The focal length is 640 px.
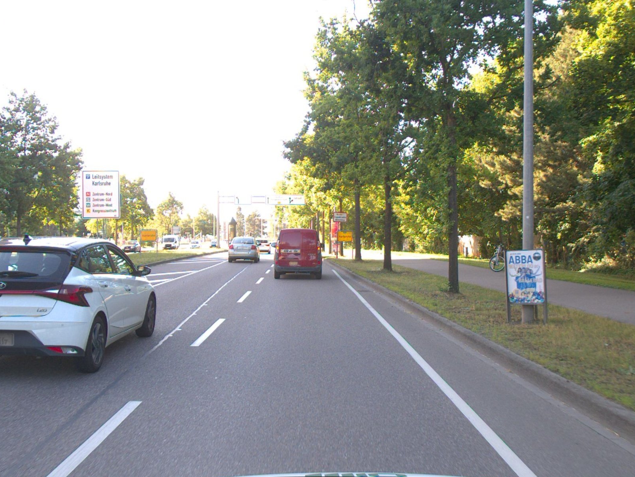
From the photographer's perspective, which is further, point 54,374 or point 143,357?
point 143,357

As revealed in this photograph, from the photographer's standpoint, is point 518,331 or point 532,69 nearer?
point 518,331

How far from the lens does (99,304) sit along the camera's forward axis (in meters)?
7.09

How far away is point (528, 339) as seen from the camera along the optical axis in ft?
28.5

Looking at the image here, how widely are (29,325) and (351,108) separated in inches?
758

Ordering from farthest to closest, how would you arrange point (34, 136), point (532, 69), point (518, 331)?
point (34, 136) → point (532, 69) → point (518, 331)

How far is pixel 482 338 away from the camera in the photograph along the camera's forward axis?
9021 mm

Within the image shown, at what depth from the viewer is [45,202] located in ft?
180

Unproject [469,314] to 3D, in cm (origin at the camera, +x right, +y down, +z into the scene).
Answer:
(272, 129, 1146)

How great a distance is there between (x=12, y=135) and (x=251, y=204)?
32373 millimetres

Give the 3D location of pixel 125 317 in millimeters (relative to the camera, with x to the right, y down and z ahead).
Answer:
(-2449, 957, 8205)

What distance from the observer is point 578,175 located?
26.9 m

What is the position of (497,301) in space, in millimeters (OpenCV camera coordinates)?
(3821, 1272, 13570)

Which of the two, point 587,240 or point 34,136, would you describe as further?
point 34,136

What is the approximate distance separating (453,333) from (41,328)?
6.41 metres

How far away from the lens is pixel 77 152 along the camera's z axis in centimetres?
5756

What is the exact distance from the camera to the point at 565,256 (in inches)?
1493

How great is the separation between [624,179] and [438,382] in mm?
12702

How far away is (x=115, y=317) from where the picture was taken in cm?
773

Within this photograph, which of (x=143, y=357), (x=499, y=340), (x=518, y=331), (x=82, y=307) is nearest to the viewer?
(x=82, y=307)

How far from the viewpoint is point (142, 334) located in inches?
356

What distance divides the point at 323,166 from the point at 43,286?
1278 inches

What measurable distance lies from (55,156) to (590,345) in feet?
176
